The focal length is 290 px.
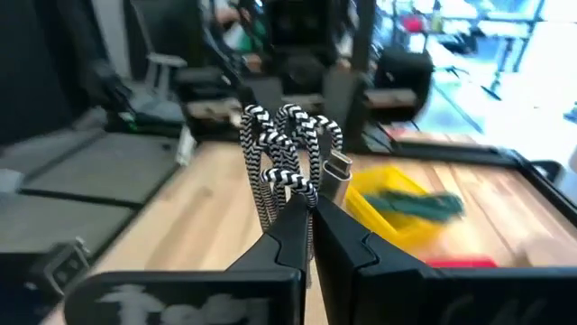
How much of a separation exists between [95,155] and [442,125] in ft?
10.572

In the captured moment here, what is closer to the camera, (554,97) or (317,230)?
(317,230)

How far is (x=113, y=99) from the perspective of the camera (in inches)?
28.04

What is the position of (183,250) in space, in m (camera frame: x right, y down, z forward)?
(-0.150, 0.130, 0.424)

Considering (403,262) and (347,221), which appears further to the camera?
(347,221)

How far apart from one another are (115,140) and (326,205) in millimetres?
2983

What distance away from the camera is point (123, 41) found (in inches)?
143.96

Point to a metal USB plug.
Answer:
(338, 171)

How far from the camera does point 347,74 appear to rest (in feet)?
0.654

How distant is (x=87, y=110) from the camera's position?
2.962 metres

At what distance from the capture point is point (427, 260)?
418mm

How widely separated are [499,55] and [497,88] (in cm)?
43.0

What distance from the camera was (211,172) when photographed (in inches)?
23.97

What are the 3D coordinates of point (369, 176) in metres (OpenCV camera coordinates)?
(0.149, 0.028, 0.534)

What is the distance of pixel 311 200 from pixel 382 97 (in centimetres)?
14.7

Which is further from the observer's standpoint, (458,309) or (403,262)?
(403,262)

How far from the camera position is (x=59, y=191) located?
1945mm

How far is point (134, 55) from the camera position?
3732mm
